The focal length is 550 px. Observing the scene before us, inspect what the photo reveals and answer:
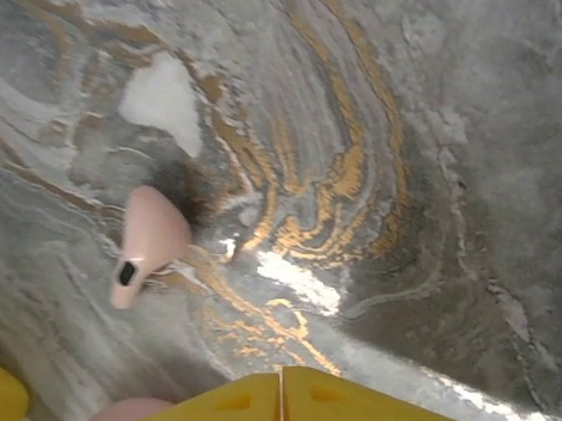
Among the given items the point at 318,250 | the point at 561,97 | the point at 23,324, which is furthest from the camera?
the point at 23,324

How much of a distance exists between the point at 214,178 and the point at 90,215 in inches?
1.47

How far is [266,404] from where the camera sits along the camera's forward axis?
7.8cm

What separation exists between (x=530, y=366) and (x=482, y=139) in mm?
40

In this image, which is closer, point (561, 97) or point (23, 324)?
point (561, 97)

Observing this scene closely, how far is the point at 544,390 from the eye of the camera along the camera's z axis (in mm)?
94

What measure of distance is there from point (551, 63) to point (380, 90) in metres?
0.026

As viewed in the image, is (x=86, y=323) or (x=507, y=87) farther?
(x=86, y=323)

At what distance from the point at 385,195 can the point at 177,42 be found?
0.050 meters

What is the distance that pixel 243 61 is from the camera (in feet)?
0.333

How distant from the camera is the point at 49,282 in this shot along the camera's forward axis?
14.3cm

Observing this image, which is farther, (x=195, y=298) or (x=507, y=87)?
(x=195, y=298)

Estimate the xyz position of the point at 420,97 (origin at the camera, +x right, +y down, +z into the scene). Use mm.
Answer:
(23, -19, 90)

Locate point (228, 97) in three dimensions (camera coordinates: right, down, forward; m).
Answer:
(-0.010, -0.022, 0.105)

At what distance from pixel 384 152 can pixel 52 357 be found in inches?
4.32

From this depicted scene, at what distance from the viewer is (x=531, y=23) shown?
0.262 ft

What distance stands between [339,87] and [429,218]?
1.08 inches

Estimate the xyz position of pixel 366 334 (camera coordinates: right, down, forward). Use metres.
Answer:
(0.016, 0.024, 0.106)

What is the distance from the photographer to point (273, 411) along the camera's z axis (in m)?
0.077

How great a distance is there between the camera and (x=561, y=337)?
9.0 centimetres

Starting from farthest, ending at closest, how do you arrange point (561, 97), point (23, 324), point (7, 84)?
1. point (23, 324)
2. point (7, 84)
3. point (561, 97)

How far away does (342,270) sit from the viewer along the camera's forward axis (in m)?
0.104

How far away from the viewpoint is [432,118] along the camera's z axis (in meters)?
0.090
